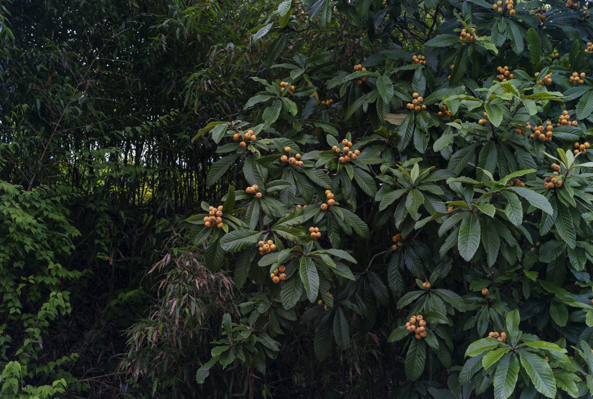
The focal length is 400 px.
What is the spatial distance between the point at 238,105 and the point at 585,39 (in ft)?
5.89

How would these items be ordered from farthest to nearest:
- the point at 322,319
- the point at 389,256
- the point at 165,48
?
the point at 165,48 → the point at 389,256 → the point at 322,319

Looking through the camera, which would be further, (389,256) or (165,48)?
(165,48)

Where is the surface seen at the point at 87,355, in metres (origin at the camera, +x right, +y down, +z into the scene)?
(-1.34, 1.00, 2.57)

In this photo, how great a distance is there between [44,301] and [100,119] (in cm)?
115

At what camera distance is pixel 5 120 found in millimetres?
2340

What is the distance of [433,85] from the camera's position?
68.7 inches

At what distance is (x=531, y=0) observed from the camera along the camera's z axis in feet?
6.60

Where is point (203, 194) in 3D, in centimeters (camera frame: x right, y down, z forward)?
(-62, -3, 267)

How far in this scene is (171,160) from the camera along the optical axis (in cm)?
269

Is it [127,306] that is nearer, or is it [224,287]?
[224,287]

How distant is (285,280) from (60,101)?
1874mm

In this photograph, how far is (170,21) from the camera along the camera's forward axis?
2445 millimetres

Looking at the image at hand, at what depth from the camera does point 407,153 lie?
1670 millimetres

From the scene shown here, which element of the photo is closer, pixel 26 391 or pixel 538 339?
pixel 538 339

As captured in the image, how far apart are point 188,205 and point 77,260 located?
0.78 metres

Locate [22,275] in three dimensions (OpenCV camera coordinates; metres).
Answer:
(-1.62, 0.45, 2.37)

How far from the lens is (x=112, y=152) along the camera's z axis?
2396 millimetres

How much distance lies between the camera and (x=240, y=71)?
2273 millimetres

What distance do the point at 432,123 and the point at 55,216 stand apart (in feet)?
6.56

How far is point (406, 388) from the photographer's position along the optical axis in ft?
5.58

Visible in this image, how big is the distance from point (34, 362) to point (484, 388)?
2.49 metres

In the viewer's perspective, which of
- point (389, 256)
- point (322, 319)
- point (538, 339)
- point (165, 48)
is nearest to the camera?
point (538, 339)
